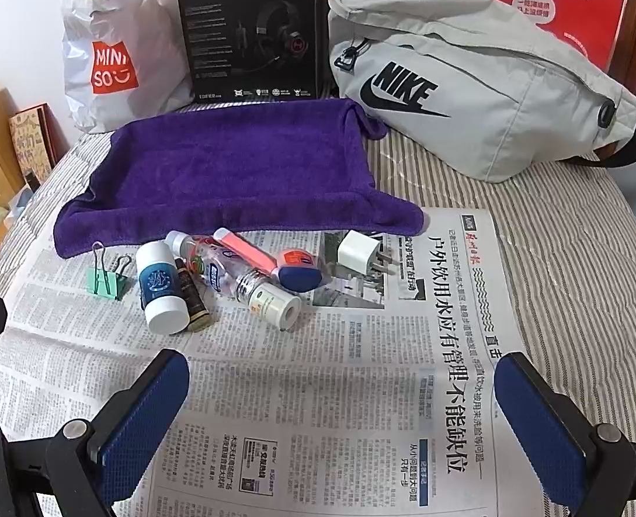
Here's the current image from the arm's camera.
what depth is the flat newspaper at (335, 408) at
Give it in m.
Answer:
0.233 meters
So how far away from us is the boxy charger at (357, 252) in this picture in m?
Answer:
0.300 meters
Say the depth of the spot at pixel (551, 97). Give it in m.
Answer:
0.275 meters
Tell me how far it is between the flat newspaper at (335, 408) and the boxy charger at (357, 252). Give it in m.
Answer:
0.130 meters
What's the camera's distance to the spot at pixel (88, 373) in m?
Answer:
0.244 meters
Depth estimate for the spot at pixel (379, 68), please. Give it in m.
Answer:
0.412 meters
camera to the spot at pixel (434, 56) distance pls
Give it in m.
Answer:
0.357 meters
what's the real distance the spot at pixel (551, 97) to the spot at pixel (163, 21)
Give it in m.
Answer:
0.527 meters
